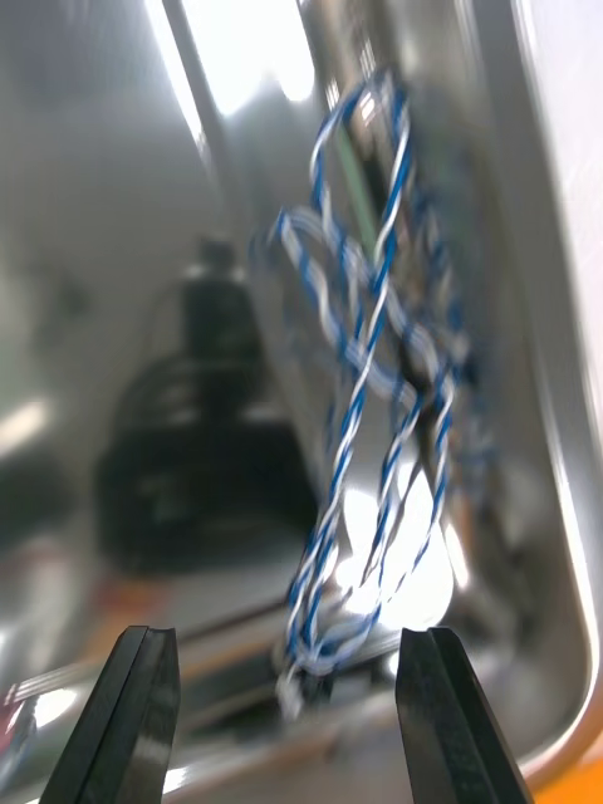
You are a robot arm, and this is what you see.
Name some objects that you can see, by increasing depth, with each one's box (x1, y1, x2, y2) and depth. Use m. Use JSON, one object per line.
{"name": "shiny metal tray", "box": [0, 0, 603, 803], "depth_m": 0.107}
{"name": "blue and white wire", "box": [308, 90, 421, 643], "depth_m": 0.115}
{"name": "blue and white wire", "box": [310, 88, 455, 538], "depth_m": 0.121}
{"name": "blue and white wire", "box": [288, 112, 408, 672], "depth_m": 0.129}
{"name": "blue and white wire", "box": [274, 214, 416, 673], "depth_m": 0.130}

